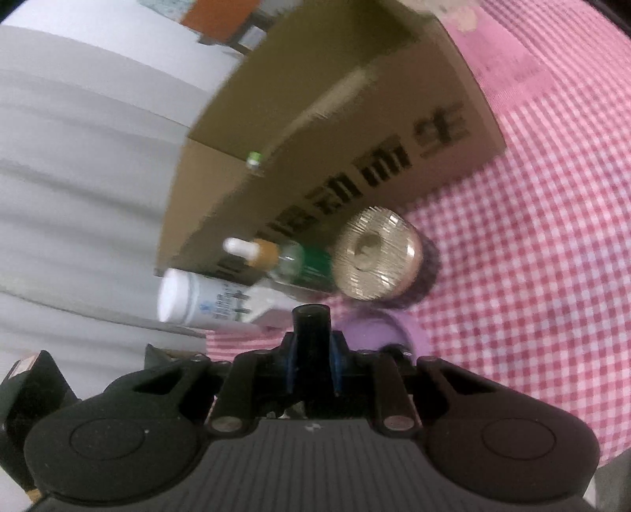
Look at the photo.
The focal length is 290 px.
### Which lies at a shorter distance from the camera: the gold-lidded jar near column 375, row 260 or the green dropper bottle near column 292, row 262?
The gold-lidded jar sits closer.

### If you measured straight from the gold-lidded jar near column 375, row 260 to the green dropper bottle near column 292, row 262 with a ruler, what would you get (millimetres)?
Close to 62 millimetres.

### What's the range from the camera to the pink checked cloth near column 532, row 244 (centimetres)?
Its depth is about 12.8 centimetres.

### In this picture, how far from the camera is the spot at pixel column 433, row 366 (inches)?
It's roughly 3.2 inches from the lens.

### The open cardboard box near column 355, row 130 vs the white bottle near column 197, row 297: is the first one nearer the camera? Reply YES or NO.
YES

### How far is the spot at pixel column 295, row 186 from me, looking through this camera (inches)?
I'd estimate 6.6 inches.

